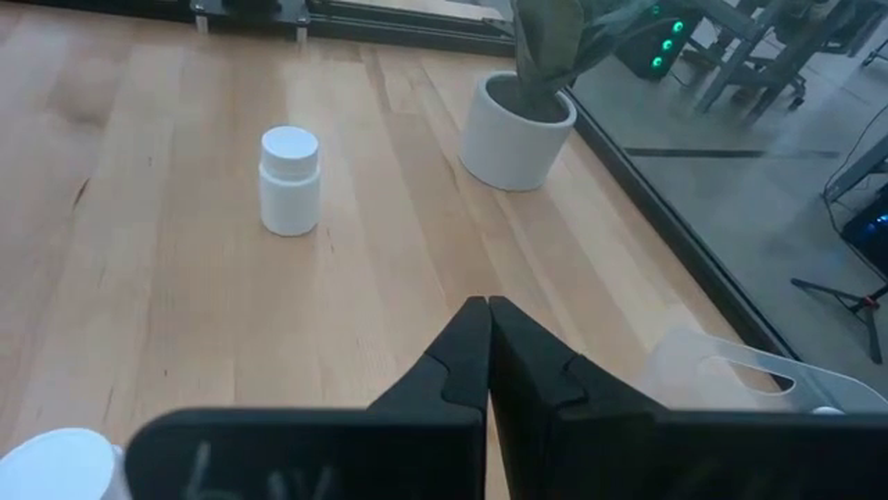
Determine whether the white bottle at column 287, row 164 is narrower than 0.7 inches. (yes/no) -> no
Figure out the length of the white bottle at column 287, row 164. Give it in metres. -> 0.076 metres
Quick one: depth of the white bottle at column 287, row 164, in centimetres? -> 28.4 centimetres
